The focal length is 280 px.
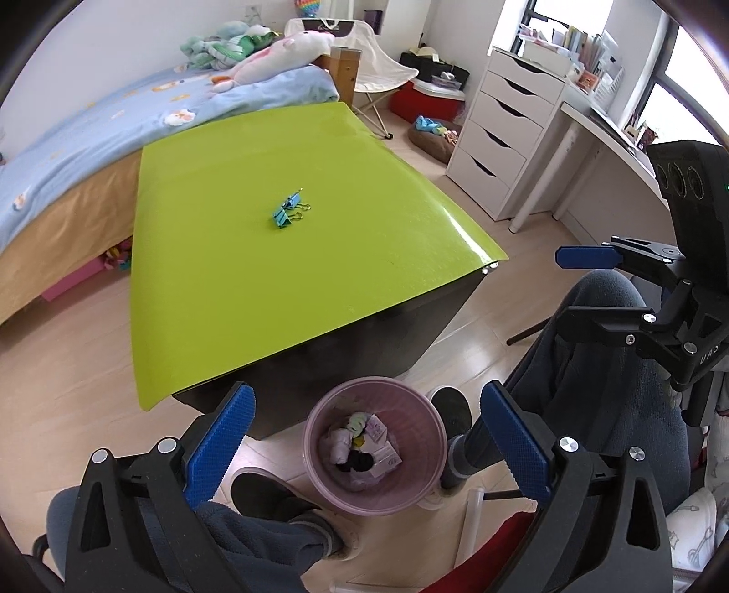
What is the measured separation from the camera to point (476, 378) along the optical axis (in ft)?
2.197

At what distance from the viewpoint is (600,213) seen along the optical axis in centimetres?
99.9

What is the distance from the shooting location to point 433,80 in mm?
1238

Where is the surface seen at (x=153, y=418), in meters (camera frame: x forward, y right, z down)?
(0.474, -0.499, 0.253)

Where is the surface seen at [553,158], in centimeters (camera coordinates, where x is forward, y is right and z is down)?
(73.2, 66.4, -53.8)

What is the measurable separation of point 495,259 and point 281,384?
30.9 cm

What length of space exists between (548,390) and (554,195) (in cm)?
131.1

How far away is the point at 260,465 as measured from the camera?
0.483 metres

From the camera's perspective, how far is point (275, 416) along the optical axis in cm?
40.9

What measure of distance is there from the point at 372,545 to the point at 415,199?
2.113ft

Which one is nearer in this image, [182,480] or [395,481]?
[182,480]

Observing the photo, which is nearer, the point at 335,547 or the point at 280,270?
the point at 280,270

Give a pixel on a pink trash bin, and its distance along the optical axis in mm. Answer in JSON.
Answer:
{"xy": [374, 445], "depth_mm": 501}

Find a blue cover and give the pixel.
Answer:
(91, 123)

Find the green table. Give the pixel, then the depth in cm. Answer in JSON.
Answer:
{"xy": [218, 283], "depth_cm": 25.3}

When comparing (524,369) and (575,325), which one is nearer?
(575,325)

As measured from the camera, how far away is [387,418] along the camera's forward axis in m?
0.531

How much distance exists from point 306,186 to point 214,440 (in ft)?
1.164

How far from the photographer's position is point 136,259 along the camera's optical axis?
25.9 centimetres

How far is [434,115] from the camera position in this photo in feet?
4.664
